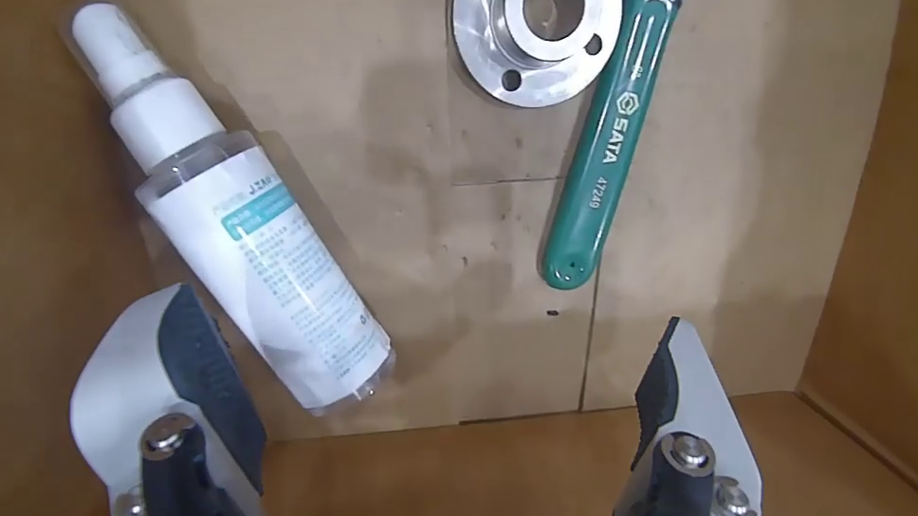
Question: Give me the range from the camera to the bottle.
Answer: roughly 11.8 centimetres

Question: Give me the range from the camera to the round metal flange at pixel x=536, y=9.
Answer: roughly 14.3 centimetres

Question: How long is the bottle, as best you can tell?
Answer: roughly 13.6 centimetres

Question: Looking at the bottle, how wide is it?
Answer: roughly 3.5 centimetres

